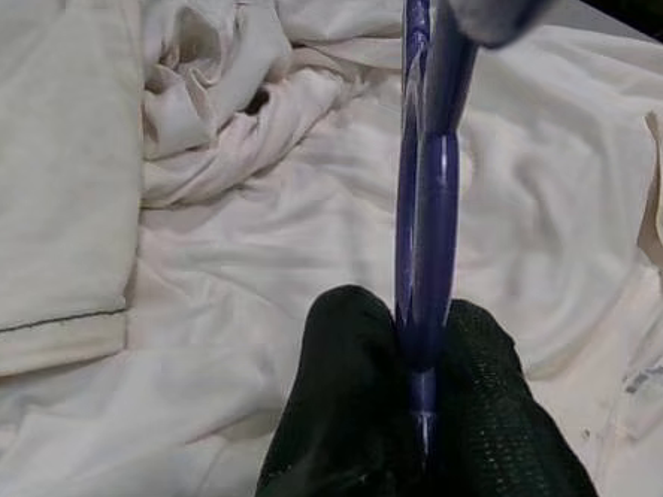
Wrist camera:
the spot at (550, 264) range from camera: 0.243 metres
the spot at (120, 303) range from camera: 0.202 metres
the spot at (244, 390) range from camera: 0.189 metres
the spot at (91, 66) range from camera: 0.240 metres
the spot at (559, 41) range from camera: 0.337 metres
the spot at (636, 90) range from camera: 0.320 metres
